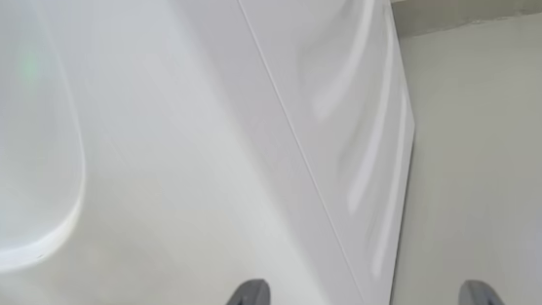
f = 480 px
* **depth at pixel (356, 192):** 0.397 metres
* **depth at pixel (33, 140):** 0.325 metres
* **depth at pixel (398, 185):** 0.547 metres
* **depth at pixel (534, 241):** 0.468 metres
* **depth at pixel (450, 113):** 0.694 metres
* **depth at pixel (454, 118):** 0.680 metres
